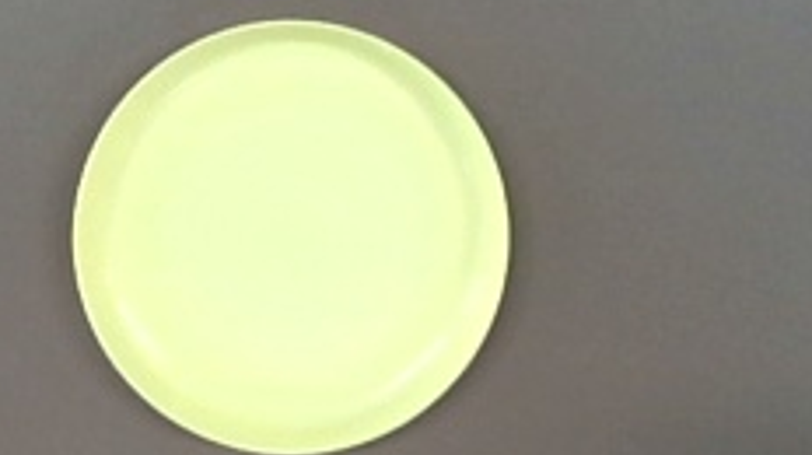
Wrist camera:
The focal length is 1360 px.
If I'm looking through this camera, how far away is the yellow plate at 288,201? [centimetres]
Depth: 58.2 cm.

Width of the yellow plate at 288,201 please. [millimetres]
184 mm

